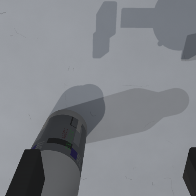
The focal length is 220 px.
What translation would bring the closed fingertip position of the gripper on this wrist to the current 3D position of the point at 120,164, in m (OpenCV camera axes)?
(0.021, 0.052, 0.171)

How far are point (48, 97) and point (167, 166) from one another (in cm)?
17.9

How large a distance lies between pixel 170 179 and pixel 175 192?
0.026 meters

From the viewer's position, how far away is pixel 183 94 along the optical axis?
259mm

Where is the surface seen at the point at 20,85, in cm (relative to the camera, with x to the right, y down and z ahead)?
(-9.1, -1.4, 26.0)

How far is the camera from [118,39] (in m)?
0.239

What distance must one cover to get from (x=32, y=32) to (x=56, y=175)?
0.152 metres

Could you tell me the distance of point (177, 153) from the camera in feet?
0.943

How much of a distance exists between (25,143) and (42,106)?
0.058m

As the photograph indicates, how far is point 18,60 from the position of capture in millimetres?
250

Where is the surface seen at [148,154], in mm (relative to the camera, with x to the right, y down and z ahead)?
(67, 74, 289)

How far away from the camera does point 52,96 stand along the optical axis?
264 millimetres

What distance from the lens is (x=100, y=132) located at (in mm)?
280

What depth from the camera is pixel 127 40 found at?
0.784 feet

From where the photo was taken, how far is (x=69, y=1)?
227 millimetres

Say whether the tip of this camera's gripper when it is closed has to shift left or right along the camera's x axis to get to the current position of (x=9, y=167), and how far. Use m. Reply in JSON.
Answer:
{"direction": "left", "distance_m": 0.130}

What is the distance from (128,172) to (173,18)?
0.200 m

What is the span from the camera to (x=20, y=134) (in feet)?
0.929

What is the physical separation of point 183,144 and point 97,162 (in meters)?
0.114

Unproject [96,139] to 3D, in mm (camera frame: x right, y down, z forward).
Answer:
(-2, 53, 283)
